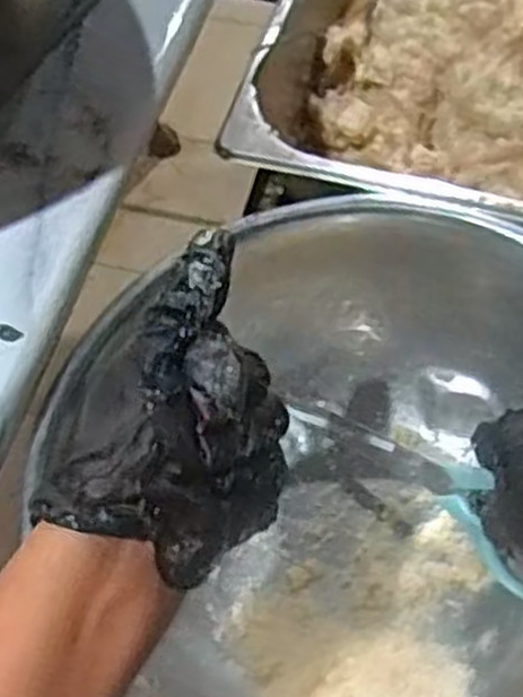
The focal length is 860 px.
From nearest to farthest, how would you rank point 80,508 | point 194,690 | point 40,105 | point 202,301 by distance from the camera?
point 80,508, point 202,301, point 194,690, point 40,105

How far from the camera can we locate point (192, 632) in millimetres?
473

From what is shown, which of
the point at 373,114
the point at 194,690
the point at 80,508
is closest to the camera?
the point at 80,508

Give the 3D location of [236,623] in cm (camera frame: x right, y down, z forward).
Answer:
(-1.5, 15.7, 48.0)

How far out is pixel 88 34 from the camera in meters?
0.53

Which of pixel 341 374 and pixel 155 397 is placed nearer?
pixel 155 397

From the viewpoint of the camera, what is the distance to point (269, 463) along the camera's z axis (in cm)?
34.2

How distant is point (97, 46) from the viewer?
0.52m

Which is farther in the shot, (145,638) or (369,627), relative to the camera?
(369,627)

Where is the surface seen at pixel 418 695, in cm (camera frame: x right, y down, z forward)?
(8.3, 18.5, 43.4)

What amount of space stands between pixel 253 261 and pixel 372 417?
4.97 inches

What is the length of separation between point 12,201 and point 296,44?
9.62 inches

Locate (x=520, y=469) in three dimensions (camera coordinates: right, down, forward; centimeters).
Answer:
(12.0, 5.5, 38.6)

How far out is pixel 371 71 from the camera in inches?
24.46

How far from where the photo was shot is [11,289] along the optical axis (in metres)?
0.45

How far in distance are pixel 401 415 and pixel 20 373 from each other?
226 millimetres

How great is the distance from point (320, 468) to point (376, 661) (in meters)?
0.13

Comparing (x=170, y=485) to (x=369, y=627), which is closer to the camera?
(x=170, y=485)

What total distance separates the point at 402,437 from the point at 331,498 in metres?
0.06

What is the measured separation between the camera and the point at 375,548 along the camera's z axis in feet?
1.63

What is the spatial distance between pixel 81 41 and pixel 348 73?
0.19 m

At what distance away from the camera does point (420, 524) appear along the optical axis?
500mm

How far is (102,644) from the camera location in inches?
11.73
